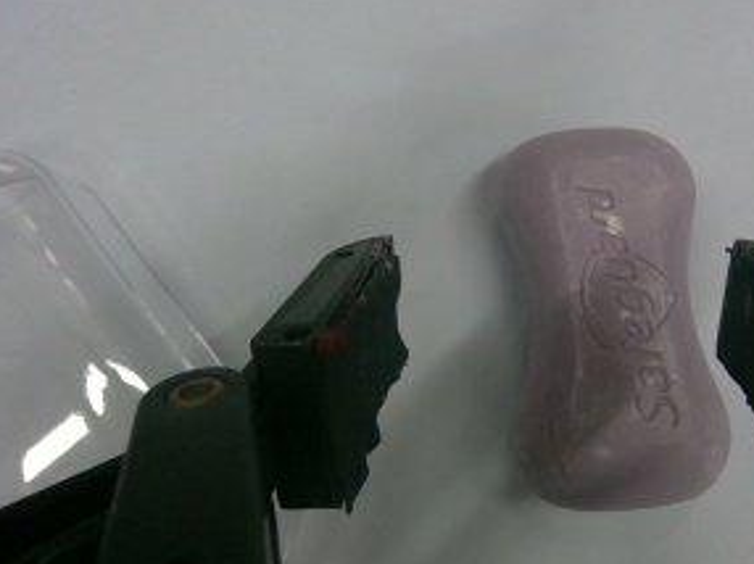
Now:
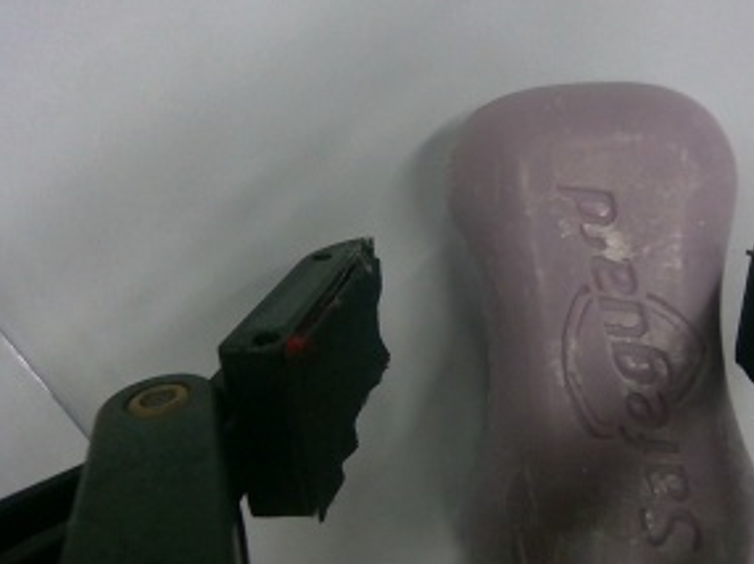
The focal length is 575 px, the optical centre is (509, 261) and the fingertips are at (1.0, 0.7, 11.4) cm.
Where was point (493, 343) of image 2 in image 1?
[533, 294]
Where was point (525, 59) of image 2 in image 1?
[549, 113]
